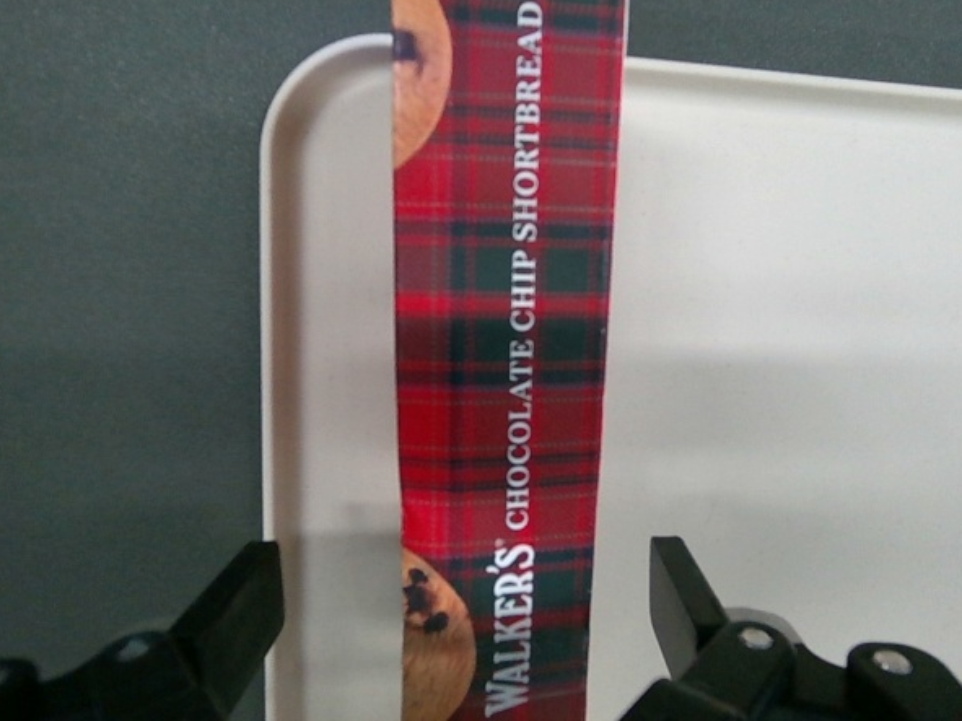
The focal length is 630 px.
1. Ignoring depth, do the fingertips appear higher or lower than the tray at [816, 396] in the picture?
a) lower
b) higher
a
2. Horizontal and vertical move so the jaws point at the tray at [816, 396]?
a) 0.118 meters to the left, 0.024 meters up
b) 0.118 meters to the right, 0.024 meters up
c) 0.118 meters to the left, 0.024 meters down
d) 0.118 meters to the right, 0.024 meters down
b
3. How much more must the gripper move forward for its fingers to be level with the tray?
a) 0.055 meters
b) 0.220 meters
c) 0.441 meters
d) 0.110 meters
a
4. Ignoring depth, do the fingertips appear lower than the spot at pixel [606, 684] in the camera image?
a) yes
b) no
b
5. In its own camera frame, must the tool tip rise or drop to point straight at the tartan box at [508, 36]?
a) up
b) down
a
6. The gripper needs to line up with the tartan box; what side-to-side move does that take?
0.012 meters to the right
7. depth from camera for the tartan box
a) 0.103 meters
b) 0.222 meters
a
